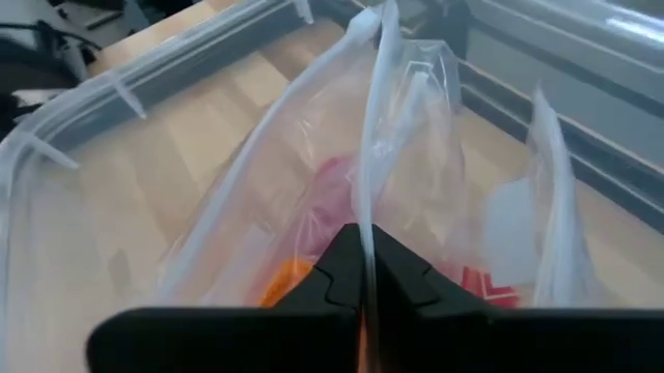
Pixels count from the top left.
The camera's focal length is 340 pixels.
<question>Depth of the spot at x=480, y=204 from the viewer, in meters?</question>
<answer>approx. 0.23 m</answer>
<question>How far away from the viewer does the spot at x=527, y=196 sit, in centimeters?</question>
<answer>approx. 23 cm</answer>
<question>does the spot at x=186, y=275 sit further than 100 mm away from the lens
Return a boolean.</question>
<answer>true</answer>
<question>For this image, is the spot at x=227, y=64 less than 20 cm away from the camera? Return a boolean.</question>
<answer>false</answer>
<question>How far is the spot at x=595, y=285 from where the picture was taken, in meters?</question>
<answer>approx. 0.19 m</answer>
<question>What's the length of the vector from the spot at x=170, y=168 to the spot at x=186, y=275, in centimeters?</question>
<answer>approx. 11 cm</answer>
